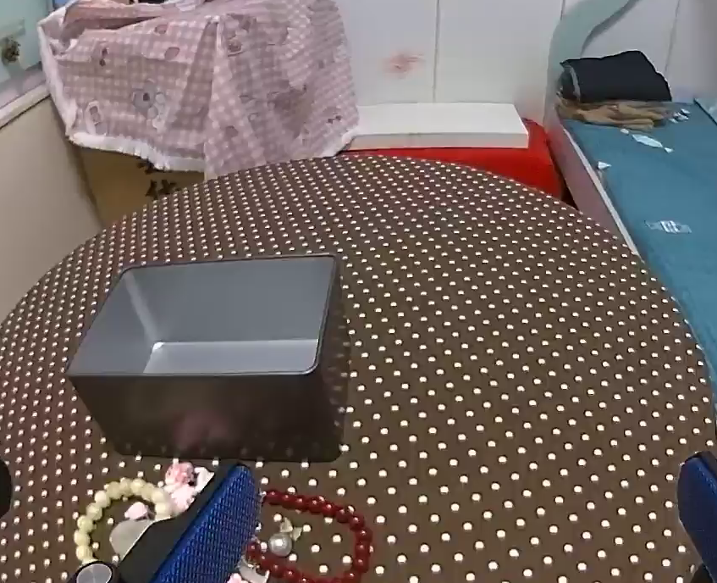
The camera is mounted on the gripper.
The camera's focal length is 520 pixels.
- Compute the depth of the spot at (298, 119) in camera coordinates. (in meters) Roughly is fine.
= 1.32
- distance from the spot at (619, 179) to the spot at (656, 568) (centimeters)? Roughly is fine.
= 111
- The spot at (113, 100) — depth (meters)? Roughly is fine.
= 1.02
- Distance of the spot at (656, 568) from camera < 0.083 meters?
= No
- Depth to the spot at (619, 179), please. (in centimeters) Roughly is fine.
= 111
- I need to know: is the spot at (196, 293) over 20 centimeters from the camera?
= Yes
